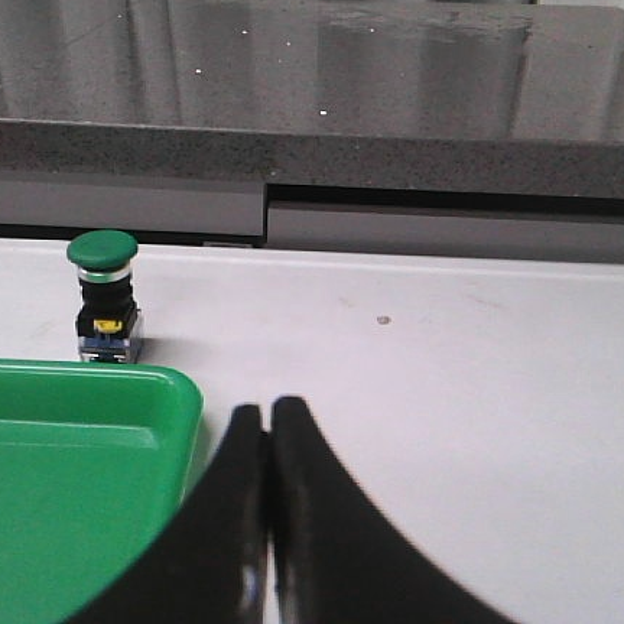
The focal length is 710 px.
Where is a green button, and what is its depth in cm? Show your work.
Location: (104, 249)
Endpoints: (67, 250), (136, 250)
Size in the image = 136 - 67 = 69 px
True size ~ 3.7 cm
Distance = focal length * true size / size in the image = 710 * 3.7 / 69 = 38.1 cm
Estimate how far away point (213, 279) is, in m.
0.513
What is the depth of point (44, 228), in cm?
57.0
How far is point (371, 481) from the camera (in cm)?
34.5
